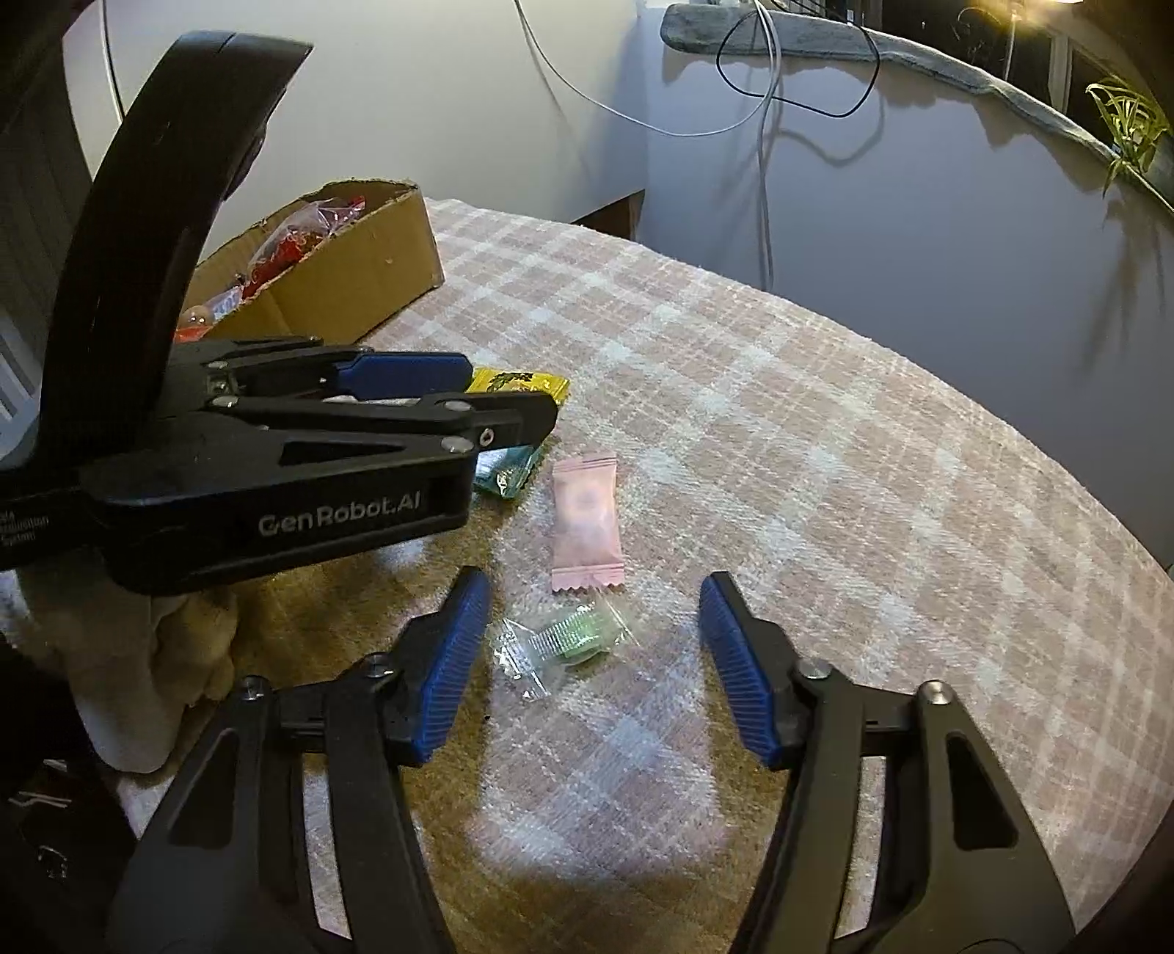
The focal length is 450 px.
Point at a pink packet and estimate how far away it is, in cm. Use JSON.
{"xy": [588, 558], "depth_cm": 13.5}
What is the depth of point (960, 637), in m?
0.104
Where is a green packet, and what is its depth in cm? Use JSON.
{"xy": [503, 472], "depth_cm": 15.1}
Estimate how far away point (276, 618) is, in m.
0.127
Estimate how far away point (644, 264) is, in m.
0.236
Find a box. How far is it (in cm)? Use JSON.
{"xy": [381, 263], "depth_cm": 20.4}
